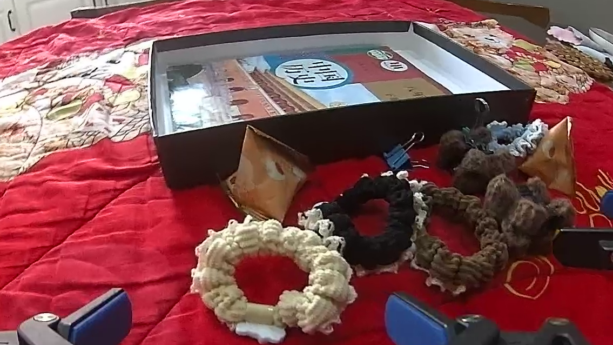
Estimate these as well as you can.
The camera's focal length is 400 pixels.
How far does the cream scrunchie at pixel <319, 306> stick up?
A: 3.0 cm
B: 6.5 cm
A
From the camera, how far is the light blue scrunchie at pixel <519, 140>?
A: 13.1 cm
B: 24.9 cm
B
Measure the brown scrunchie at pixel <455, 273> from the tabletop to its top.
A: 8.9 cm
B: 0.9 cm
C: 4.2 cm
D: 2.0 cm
D
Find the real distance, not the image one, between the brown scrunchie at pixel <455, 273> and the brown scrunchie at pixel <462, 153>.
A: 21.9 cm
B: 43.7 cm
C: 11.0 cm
C
